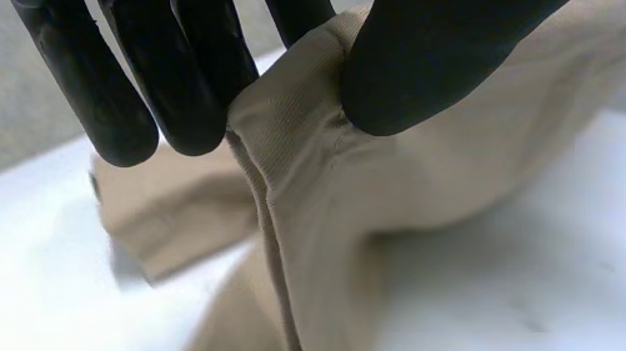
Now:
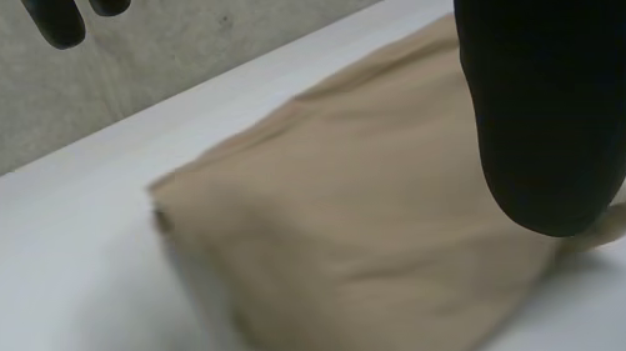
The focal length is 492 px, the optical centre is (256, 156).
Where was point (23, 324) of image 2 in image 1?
[106, 252]
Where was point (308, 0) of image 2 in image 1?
out of view
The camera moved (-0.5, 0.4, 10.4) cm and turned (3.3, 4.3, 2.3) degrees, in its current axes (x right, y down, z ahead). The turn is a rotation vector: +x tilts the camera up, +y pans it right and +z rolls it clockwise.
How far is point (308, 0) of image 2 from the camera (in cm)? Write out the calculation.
In image 1: out of view, so can't triangulate
Estimated depth ~ 84.9 cm
